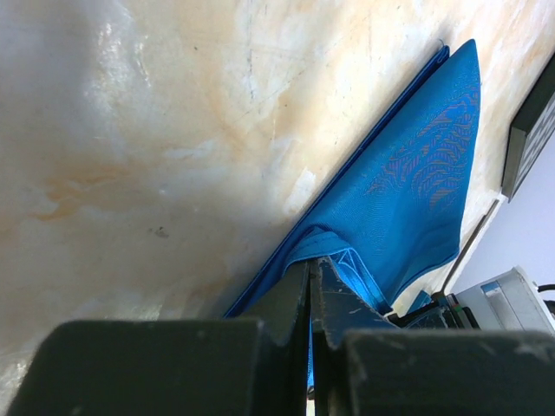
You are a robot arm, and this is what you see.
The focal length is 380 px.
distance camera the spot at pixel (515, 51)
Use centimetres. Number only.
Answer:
25.1
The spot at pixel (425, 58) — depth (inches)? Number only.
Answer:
5.9
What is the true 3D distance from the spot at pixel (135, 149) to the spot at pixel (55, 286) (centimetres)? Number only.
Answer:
3.2
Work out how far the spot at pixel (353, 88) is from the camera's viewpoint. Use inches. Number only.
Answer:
4.8
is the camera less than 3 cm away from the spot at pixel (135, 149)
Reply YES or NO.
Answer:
NO.
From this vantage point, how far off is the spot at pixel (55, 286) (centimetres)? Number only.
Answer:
7.9
